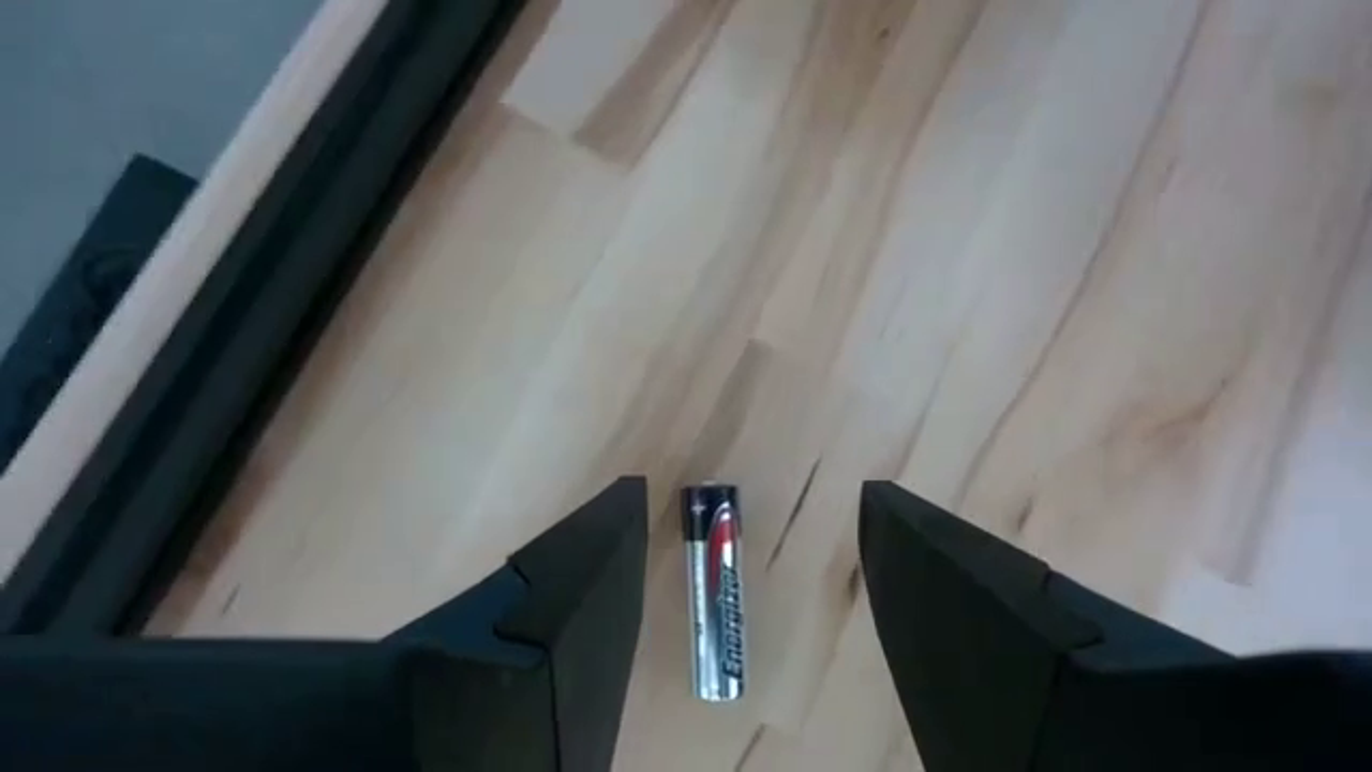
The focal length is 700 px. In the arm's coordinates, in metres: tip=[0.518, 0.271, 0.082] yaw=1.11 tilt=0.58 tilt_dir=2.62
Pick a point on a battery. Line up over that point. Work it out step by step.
Battery: at (712, 526)
Where the gripper would land: (728, 528)
Error right in the image ≈ -0.004 m
Error up in the image ≈ 0.000 m
Image right, in the arm's axes = (cos(yaw), sin(yaw)) = (cos(1.11), sin(1.11)) = (0.445, 0.896)
Image up, in the arm's axes = (-sin(yaw), cos(yaw)) = (-0.896, 0.445)
Move = error right × image right + error up × image up = -0.004 × (0.445, 0.896) + 0.000 × (-0.896, 0.445) = (-0.002, -0.004) m
Target = tip + move = (0.518, 0.271) + (-0.002, -0.004) = (0.516, 0.267) m
Length of the move = √((-0.002)² + (-0.004)²) = 0.004 m
Lined up already (within 0.02 m)? 0.004 < 0.02, so yes
